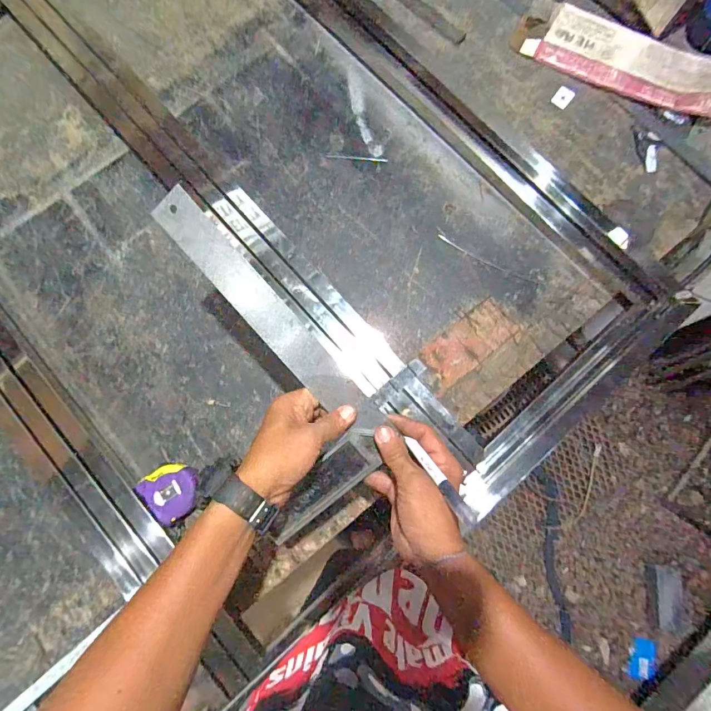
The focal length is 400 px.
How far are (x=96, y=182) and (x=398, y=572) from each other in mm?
735

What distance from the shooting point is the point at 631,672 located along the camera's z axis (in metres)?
1.220

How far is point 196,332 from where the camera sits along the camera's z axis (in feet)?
1.998

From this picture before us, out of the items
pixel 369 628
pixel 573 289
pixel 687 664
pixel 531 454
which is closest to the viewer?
pixel 369 628

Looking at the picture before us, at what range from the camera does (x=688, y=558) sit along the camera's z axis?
1248 mm

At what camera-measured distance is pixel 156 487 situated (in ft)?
1.762

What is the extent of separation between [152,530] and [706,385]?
1492 millimetres

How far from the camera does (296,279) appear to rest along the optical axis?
0.595 m

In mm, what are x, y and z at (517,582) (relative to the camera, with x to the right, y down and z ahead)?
(506, 708, 1263)

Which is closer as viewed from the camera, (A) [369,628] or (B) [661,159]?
(A) [369,628]

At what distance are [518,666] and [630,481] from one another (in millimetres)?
1249

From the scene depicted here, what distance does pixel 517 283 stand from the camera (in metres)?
0.618

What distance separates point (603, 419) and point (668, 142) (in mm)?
913

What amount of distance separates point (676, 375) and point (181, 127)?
146.1 centimetres

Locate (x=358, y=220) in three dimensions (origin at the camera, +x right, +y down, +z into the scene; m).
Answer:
(0.004, -0.215, 0.641)

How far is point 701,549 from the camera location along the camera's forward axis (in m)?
1.245

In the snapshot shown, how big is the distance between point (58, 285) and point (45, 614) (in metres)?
0.463

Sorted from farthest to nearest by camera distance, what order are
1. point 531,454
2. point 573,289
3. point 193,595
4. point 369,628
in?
1. point 573,289
2. point 531,454
3. point 369,628
4. point 193,595

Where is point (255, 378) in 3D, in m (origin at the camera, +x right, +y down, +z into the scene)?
(-0.148, 0.034, 0.599)

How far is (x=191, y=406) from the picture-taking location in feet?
1.945

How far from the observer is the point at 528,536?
1.291 metres

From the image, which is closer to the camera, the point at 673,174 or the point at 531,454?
the point at 531,454
